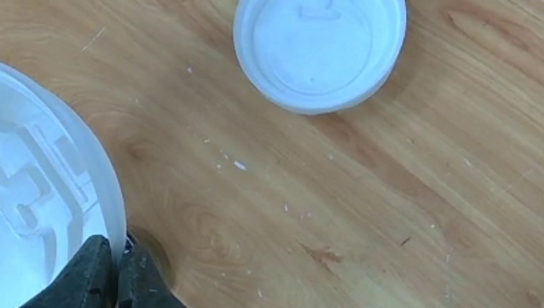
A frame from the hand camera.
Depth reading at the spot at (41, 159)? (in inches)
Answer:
5.6
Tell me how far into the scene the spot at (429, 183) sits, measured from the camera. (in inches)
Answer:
14.6
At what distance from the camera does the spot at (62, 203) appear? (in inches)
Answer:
5.6
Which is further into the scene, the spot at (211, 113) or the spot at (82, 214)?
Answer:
spot at (211, 113)
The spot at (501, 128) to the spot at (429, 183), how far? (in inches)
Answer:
1.9
